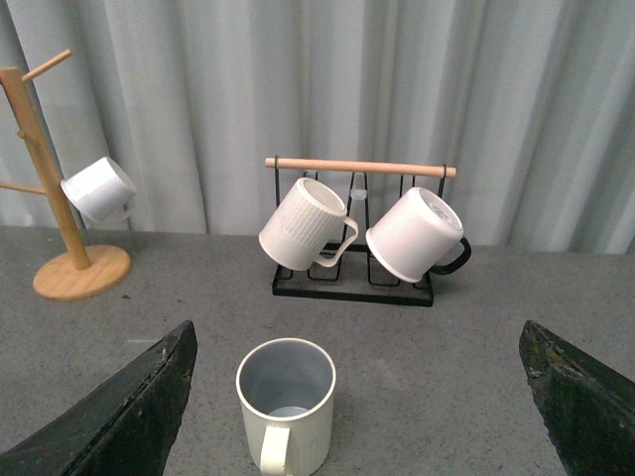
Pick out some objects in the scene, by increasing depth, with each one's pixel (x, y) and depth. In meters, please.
- white mug: [285, 388]; 0.388 m
- white mug: [408, 241]; 0.465 m
- white mug: [295, 236]; 0.484 m
- white mug: [100, 191]; 0.519 m
- wooden mug tree: [82, 272]; 0.582 m
- black metal dish rack: [357, 276]; 0.596 m

